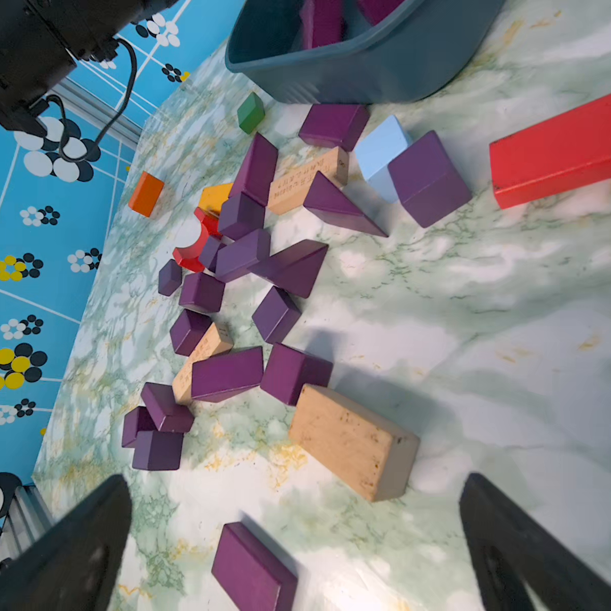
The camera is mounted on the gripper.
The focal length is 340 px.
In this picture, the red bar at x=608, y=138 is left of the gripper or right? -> right
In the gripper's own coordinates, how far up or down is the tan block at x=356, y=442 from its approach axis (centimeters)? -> 3.9 down
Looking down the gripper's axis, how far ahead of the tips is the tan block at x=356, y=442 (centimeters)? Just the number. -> 5.2
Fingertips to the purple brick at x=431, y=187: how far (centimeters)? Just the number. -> 15.0
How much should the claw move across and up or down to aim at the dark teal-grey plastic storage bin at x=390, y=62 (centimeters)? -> 5.8 right and 11.4 up
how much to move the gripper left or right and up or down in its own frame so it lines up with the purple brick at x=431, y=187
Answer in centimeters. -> 7.2 right and 5.7 up
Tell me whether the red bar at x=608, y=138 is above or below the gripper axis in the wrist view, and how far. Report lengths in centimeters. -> 8.0 up
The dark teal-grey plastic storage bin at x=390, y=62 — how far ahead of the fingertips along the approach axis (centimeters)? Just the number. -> 17.2
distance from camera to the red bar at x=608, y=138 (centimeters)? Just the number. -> 14.0
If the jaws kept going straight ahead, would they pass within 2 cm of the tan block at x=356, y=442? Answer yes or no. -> No.
